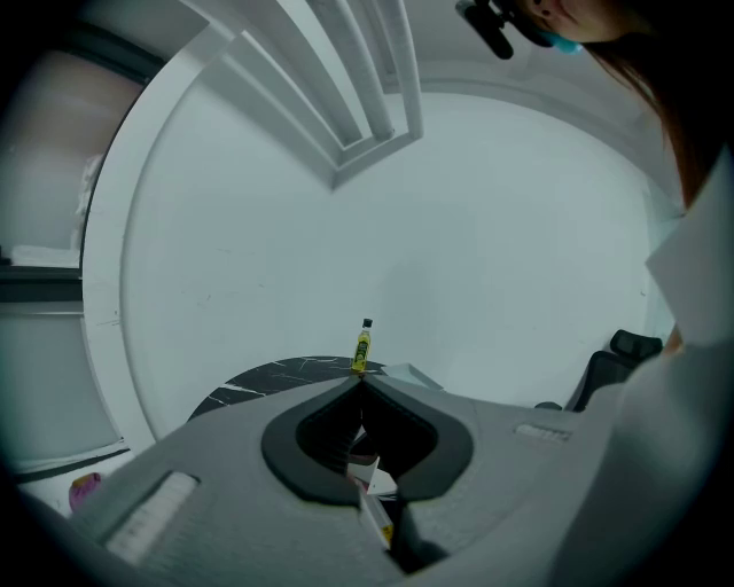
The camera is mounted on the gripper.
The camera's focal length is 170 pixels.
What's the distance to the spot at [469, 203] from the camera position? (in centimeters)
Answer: 78.8 centimeters, roughly.
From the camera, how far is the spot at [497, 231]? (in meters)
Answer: 0.746 meters.
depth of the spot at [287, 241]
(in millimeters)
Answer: Roughly 833 millimeters.
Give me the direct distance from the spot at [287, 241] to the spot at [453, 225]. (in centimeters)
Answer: That's roughly 87.1 centimeters.
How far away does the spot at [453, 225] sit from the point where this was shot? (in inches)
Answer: Its depth is about 32.4 inches.
